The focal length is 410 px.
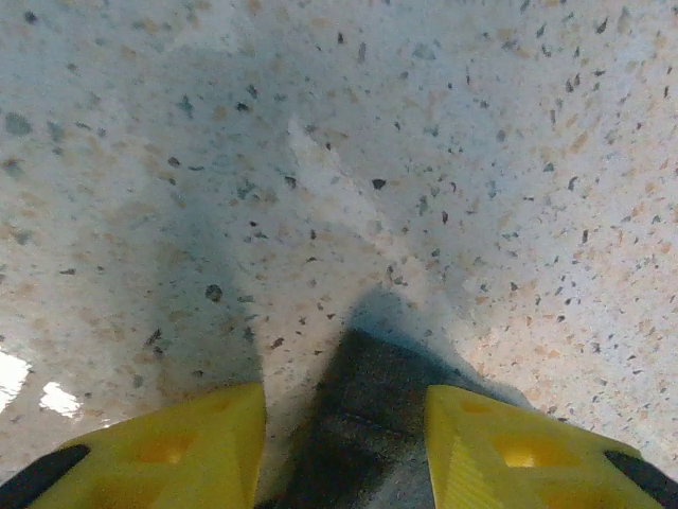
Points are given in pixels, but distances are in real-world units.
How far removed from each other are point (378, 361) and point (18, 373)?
0.235ft

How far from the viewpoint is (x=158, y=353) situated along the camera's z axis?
0.08 meters

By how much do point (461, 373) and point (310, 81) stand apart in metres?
0.08

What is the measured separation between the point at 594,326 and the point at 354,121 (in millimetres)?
90

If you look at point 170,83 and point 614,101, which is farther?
point 614,101

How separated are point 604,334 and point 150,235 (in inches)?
4.79

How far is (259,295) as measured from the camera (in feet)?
0.28

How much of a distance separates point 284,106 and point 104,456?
64 mm

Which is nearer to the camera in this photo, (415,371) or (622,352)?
(415,371)

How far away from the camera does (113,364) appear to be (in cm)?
8.2

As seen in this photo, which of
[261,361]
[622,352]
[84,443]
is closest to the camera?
[84,443]

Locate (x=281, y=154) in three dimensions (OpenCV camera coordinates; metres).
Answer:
(-0.011, -0.019, 0.078)

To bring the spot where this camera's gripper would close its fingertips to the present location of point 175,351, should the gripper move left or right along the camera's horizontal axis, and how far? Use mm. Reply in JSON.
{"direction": "left", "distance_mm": 35}

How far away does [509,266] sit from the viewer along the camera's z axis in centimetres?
10.1

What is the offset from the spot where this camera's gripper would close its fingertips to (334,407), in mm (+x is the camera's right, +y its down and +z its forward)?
(-2, 1, 1)

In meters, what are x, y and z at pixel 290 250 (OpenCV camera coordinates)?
(-0.010, -0.001, 0.084)

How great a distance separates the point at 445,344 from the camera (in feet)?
0.34

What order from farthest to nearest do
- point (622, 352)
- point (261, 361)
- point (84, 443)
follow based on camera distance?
point (622, 352) → point (261, 361) → point (84, 443)

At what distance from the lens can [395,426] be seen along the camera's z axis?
0.313 ft

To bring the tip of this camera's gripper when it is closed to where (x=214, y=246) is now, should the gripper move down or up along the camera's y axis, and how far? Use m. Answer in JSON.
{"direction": "up", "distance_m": 0.036}

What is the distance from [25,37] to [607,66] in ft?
0.37

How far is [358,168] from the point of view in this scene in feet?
0.27

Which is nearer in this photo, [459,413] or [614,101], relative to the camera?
[459,413]

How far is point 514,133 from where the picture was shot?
0.09m

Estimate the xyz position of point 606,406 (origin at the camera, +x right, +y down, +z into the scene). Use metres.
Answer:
(0.084, 0.048, 0.128)

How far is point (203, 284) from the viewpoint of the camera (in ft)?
0.27

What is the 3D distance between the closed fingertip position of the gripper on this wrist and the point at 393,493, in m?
0.02
